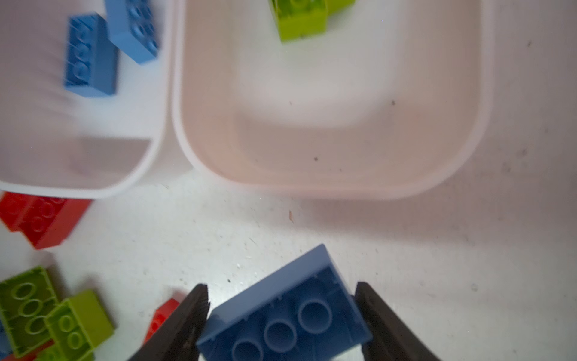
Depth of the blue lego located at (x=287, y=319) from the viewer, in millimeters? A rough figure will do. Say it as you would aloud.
sixty-nine millimetres
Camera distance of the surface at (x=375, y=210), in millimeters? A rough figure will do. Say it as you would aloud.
one hundred sixty millimetres
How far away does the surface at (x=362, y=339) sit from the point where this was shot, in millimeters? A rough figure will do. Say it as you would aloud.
sixty-eight millimetres
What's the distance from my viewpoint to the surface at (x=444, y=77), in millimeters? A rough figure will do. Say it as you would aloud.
one hundred twenty millimetres
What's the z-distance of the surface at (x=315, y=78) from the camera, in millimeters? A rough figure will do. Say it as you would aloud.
one hundred sixty-nine millimetres
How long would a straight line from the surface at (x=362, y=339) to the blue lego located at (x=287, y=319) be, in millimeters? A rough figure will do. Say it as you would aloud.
twenty-six millimetres
